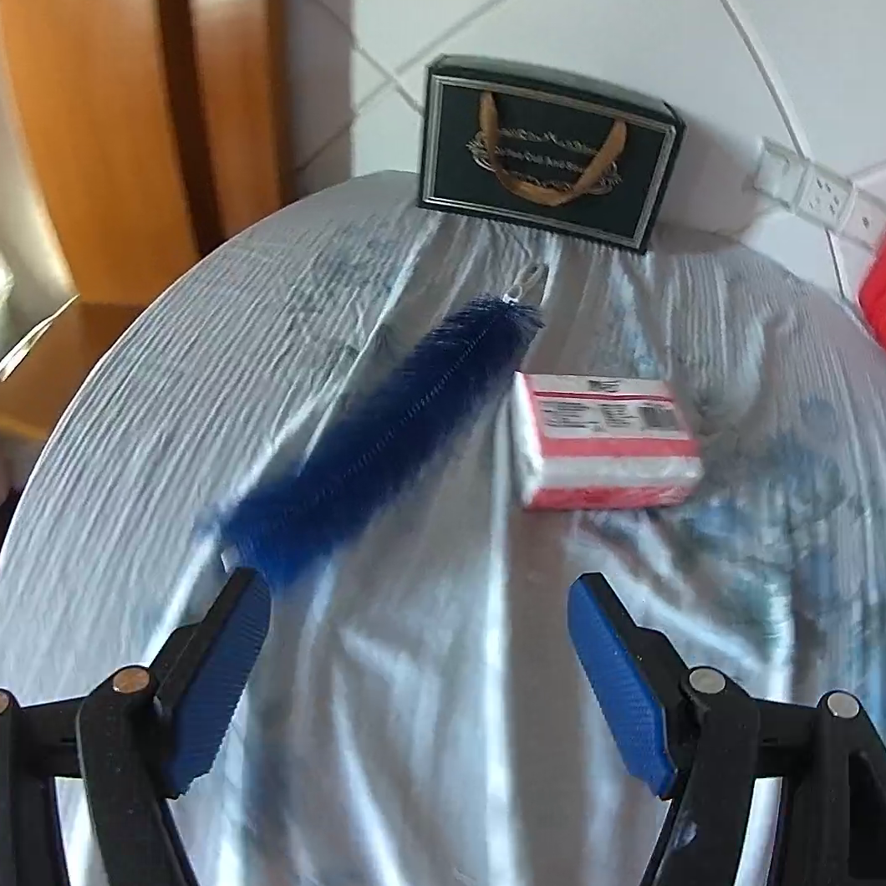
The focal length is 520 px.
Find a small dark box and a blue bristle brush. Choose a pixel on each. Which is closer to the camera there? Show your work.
Small dark box: at (529, 145), depth ≈ 46.1 cm
Blue bristle brush: at (371, 454), depth ≈ 32.9 cm
Comparison: 32.9 < 46.1
Closer to the camera: blue bristle brush
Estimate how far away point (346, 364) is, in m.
0.396
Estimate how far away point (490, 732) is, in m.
0.241
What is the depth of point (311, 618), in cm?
27.7
